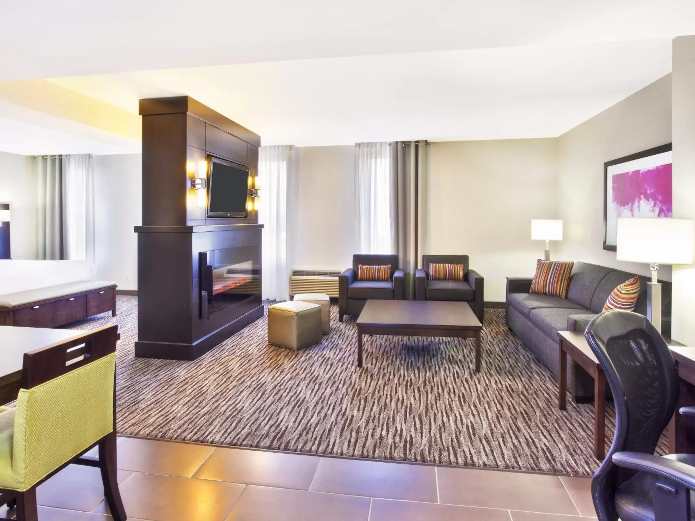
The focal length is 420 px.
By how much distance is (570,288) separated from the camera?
4680mm

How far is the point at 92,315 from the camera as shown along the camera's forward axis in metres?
5.61

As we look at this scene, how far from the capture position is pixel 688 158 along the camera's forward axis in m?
2.60

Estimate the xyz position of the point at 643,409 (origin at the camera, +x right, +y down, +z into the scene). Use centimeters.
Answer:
(98, 49, 138)

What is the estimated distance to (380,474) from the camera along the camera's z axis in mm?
2174

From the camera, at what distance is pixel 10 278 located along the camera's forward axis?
16.1 ft

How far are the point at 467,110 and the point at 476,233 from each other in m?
2.34

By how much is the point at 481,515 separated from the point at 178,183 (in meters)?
3.58

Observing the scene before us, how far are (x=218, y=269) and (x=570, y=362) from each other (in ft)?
11.3

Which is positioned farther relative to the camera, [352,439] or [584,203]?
[584,203]

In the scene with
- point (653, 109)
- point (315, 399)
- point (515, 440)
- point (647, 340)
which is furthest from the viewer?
point (653, 109)

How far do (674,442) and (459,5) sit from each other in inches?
88.3

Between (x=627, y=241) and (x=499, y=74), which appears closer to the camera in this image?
(x=627, y=241)

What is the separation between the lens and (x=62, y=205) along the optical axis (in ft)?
24.2

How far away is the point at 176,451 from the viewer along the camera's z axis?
2.41 meters

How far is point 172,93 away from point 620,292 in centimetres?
420

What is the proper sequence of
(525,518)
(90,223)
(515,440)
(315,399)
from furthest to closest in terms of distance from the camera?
(90,223) > (315,399) > (515,440) > (525,518)

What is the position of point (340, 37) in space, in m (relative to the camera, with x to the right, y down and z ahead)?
(-0.04, -1.23, 2.30)

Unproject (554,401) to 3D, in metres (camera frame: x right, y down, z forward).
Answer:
(1.53, 1.04, 3.07)

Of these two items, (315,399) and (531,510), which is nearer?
(531,510)

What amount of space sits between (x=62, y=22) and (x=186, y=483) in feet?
7.98

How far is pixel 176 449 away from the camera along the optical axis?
2433mm

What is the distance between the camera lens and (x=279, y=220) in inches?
268
